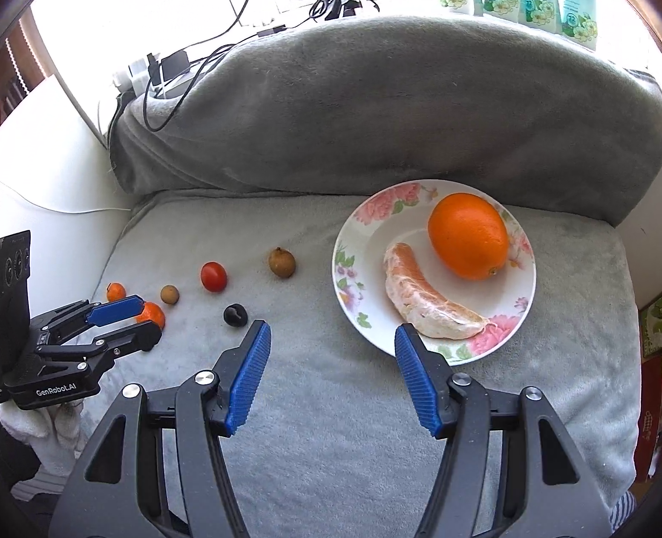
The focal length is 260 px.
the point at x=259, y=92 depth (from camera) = 19 cm
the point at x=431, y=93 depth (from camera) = 17 cm
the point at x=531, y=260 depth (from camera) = 18 cm
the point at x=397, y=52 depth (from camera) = 14 cm
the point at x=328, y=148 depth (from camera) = 25 cm
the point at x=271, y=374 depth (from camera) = 22 cm
